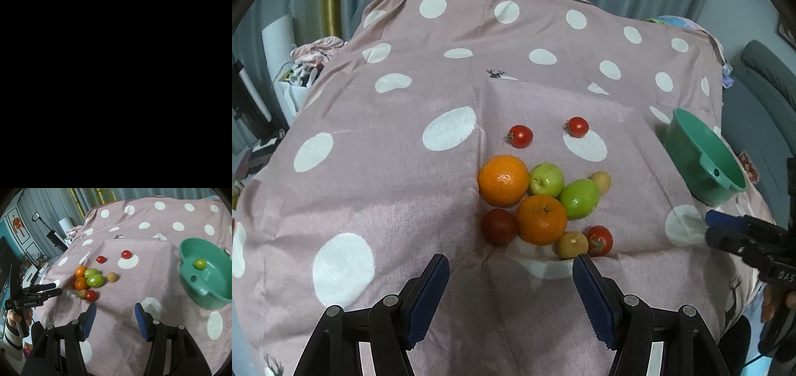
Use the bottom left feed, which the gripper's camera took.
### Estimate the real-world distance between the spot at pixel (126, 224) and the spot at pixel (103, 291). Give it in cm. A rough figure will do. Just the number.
49

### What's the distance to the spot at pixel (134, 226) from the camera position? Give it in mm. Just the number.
452

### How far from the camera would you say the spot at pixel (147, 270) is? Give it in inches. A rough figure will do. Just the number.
9

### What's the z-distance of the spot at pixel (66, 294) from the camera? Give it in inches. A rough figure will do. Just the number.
9

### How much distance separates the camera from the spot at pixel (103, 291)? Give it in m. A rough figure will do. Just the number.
0.23

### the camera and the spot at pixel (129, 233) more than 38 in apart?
no

